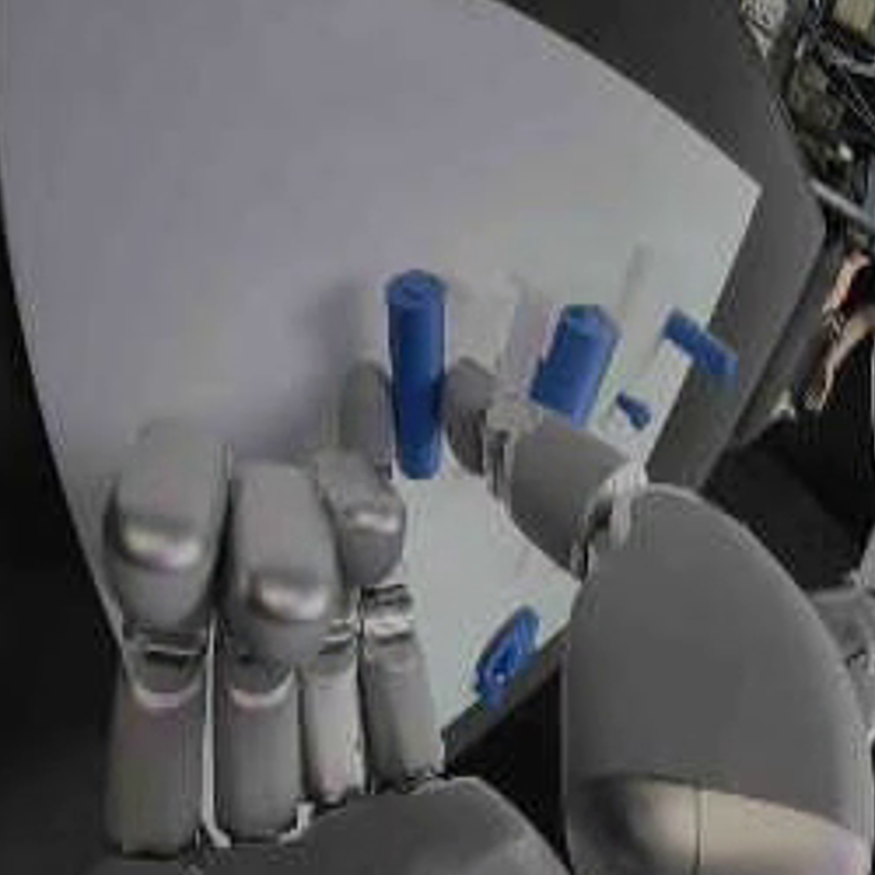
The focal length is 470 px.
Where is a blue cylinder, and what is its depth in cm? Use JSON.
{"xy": [414, 302], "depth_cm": 10.7}
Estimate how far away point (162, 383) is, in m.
0.097
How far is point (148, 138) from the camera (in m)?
0.069
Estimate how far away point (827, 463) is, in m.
2.052
